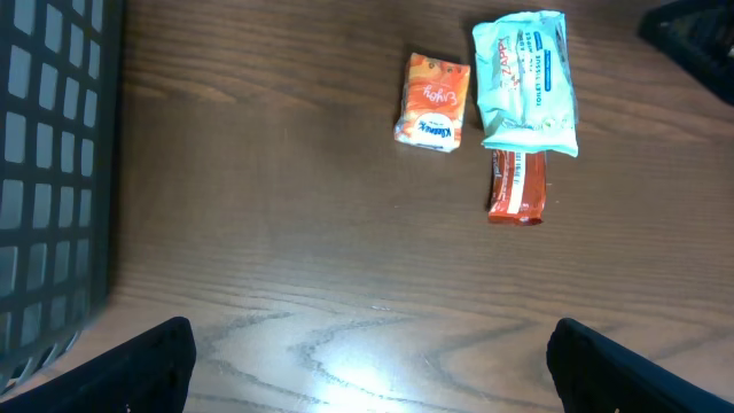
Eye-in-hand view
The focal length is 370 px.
Question: Tell me how far into the scene the spot at pixel (702, 130) sits, measured from the camera. Measure in cm. Just the number.
Answer: 36.5

Question: Guess how far the spot at pixel (548, 92) is from the lens. Measure in cm. Just the number.
Answer: 29.4

Question: Depth of the spot at pixel (467, 274) from the viewer, in cm? Just the number.
Answer: 34.1

Question: Camera-to-spot at pixel (677, 86) range, in cm? Just the number.
Answer: 36.4

Question: Does the spot at pixel (293, 313) lie beyond 20 cm of the camera?
Answer: Yes

